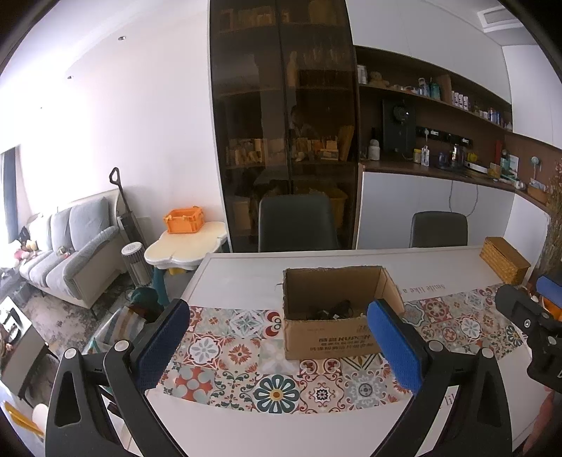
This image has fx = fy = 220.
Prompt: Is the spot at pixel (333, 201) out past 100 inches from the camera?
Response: nope

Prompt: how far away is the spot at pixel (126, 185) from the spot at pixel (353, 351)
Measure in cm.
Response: 220.5 centimetres

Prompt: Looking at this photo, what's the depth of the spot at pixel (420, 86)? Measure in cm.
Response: 101.9 centimetres

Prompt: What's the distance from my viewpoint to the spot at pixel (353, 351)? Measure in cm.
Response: 40.2 centimetres

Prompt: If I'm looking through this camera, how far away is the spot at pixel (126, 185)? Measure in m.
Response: 1.664 metres

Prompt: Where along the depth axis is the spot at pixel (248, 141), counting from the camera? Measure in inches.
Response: 47.4 inches

